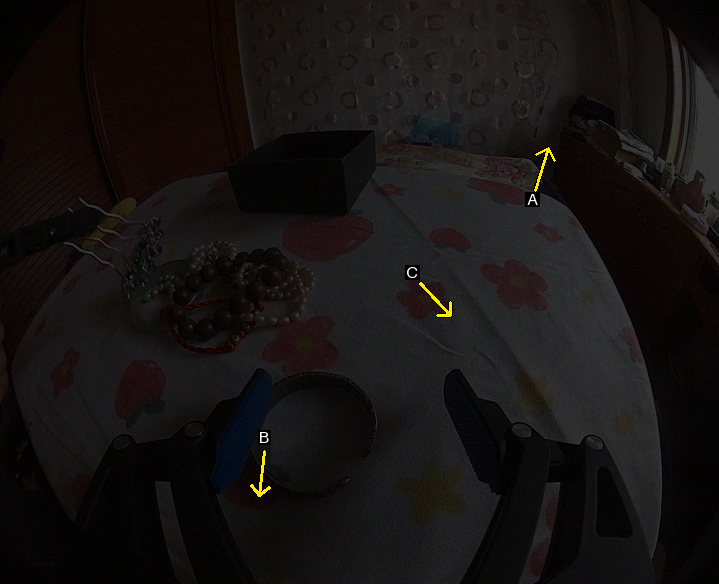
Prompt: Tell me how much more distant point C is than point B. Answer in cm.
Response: 6.6 centimetres

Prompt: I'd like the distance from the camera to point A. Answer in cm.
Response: 146.6 centimetres

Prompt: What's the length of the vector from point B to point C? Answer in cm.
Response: 14.4 centimetres

